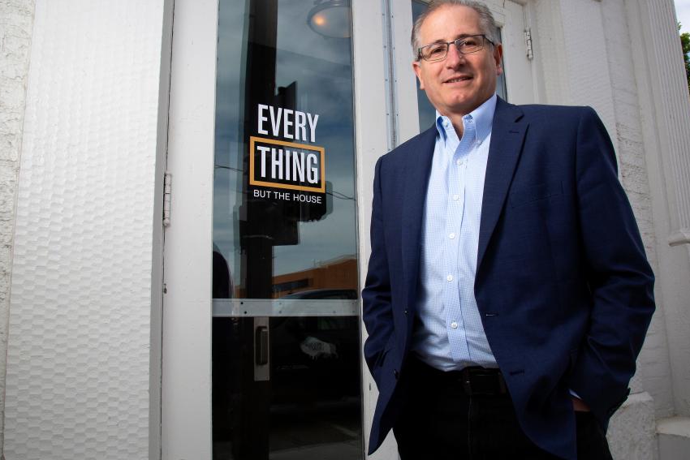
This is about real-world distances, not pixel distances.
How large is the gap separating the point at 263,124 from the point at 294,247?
646mm

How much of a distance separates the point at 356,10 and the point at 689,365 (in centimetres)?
331

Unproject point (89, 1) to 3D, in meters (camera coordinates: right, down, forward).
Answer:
(-1.04, -0.94, 2.09)

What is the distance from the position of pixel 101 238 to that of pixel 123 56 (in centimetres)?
77

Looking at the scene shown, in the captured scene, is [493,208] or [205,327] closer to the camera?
[493,208]

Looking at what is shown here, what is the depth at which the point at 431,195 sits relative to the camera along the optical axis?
5.46ft

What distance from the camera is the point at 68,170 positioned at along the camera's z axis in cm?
195

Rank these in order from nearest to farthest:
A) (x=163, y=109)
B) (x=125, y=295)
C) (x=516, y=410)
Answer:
(x=516, y=410) < (x=125, y=295) < (x=163, y=109)

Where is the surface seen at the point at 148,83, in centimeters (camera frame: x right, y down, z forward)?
(-82, -61, 214)

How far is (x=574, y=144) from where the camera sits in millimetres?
1433

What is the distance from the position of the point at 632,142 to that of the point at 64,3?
150 inches

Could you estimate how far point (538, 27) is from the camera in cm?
377

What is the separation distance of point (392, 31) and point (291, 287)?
5.54 ft

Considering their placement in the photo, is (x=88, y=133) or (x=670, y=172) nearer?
(x=88, y=133)

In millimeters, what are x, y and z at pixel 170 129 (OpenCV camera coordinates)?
(-800, -461, 2340)

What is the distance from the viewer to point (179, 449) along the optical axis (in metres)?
2.14

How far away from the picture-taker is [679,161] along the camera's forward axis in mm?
3836

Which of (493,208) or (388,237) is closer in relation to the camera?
(493,208)

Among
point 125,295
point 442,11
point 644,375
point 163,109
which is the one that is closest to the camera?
point 442,11

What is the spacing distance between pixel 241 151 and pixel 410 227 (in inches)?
47.8

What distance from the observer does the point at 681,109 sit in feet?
13.2

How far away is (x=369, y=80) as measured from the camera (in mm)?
2953

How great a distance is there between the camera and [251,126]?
2.57 m
